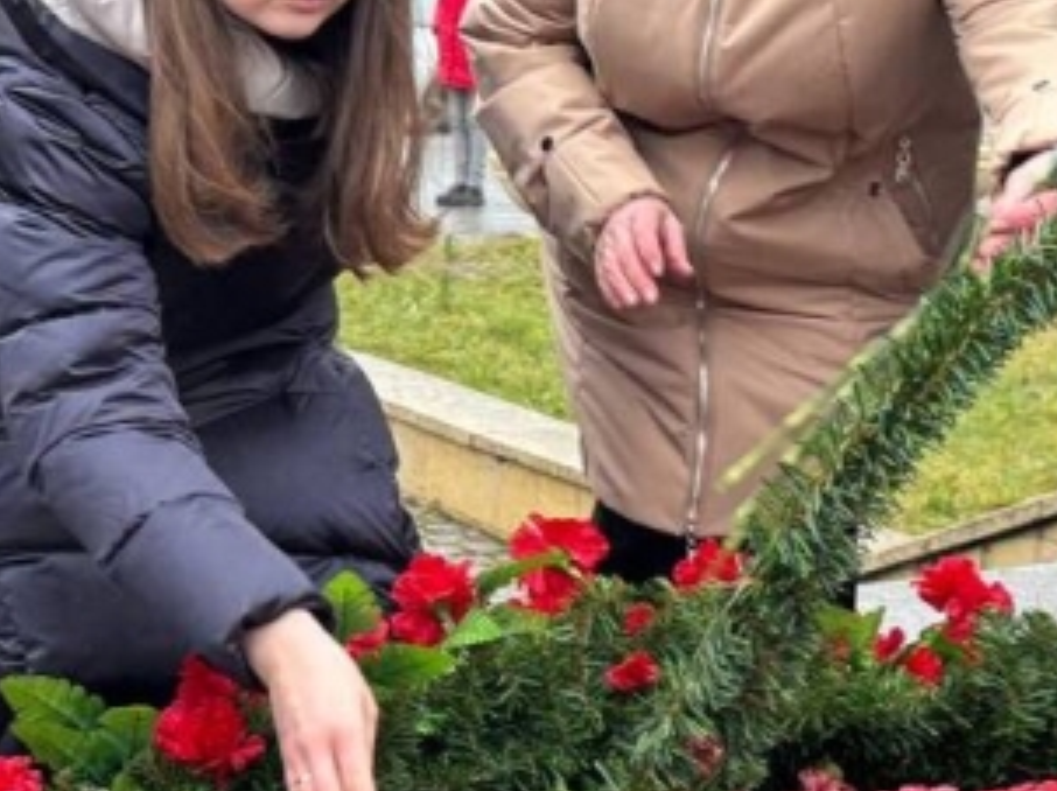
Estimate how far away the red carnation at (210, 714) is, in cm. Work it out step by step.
Edges: (169, 701), (263, 755)
True size ≈ 9.0 cm
Size in the image = √((263 − 169)² + (755 − 701)²) = 108 px
Focal length ≈ 2440 px
Distance from the camera = focal length × true size ÷ size in the image = 2440 × 9.0 ÷ 108 = 203.3 cm
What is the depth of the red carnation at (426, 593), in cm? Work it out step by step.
Edges: (431, 552), (431, 646)
True size ≈ 8.9 cm
Size in the image = 646 − 552 = 94 px
Distance from the camera = focal length × true size ÷ size in the image = 2440 × 8.9 ÷ 94 = 231.0 cm
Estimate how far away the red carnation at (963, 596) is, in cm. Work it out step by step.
Edges: (930, 564), (980, 623)
True size ≈ 7.8 cm
Size in the image = √((980 − 930)² + (623 − 564)²) = 77 px
Distance from the camera = focal length × true size ÷ size in the image = 2440 × 7.8 ÷ 77 = 247.2 cm
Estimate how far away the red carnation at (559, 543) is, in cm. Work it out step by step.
Edges: (511, 532), (606, 552)
True size ≈ 10.1 cm
Size in the image = √((606 − 511)² + (552 − 532)²) = 97 px
Distance from the camera = focal length × true size ÷ size in the image = 2440 × 10.1 ÷ 97 = 254.1 cm
